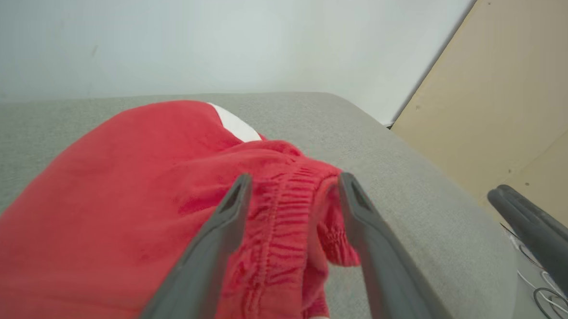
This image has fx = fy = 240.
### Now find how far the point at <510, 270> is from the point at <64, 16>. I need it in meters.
0.698 meters

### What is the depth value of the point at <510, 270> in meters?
0.281 meters

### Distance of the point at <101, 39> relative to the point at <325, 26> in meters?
0.485 meters

